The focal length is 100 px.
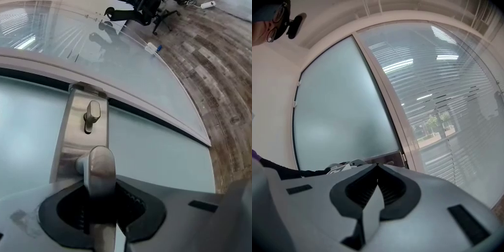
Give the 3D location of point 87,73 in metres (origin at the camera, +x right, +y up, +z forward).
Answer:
(-0.077, 0.114, 0.182)

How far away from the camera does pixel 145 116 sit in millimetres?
279

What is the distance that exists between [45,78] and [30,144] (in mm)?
121

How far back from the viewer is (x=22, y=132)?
8.3cm

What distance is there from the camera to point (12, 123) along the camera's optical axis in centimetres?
7.6

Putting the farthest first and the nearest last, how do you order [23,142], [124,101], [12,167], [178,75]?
[178,75] → [124,101] → [23,142] → [12,167]

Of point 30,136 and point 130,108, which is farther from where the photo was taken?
point 130,108

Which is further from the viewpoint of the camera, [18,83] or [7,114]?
[18,83]

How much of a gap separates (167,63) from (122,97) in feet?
4.968

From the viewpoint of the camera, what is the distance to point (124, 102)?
0.742 ft

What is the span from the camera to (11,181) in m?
0.053

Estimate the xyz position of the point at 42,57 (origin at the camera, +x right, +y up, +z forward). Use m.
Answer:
(-0.159, 0.147, 0.127)

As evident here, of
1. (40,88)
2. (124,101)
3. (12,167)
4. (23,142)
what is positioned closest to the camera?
(12,167)

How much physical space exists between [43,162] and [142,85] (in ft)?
1.241

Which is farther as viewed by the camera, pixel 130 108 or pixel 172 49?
pixel 172 49

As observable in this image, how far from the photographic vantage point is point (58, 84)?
5.63 inches

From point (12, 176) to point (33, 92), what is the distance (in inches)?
5.43

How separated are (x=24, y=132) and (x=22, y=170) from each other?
2.07 inches

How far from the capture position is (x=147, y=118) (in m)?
0.288

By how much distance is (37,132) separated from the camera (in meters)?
0.098

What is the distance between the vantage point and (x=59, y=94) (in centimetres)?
14.4

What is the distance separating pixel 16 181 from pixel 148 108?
304 mm

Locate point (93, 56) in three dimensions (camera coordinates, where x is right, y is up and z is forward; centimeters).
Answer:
(-9.2, 23.1, 26.8)
